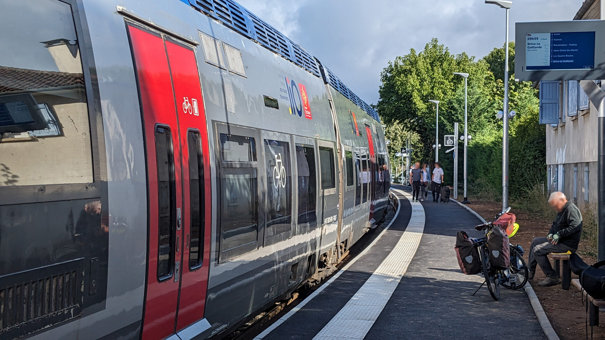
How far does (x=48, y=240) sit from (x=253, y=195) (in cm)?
296

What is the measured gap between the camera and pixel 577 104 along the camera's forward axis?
63.0ft

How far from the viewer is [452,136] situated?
110ft

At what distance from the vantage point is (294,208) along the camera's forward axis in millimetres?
7246

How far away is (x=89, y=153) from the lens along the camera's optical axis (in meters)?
3.37

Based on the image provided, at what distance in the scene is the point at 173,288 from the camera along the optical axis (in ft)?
14.1

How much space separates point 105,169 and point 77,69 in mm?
591

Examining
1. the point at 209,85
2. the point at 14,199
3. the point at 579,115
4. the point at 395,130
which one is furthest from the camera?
the point at 395,130

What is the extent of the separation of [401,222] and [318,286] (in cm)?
1031

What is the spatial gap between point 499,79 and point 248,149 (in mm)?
70475

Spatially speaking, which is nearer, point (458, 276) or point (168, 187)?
point (168, 187)

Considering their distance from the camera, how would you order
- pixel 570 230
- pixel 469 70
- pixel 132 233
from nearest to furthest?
pixel 132 233 < pixel 570 230 < pixel 469 70

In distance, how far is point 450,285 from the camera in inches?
376

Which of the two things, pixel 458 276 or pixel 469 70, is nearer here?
pixel 458 276

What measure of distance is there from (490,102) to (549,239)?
1650 inches

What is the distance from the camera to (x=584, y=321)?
7.28 metres

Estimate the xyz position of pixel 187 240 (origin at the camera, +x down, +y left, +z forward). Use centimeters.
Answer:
(53, 86, 446)

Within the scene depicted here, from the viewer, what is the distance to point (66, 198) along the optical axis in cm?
312

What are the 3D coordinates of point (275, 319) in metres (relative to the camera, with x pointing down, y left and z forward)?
(1.96, 0.35, 7.82)

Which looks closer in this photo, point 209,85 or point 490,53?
point 209,85

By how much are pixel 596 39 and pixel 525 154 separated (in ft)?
61.9

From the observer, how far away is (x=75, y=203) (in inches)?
125

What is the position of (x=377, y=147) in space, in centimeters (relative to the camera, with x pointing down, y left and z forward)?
(-69, -231, 1850)
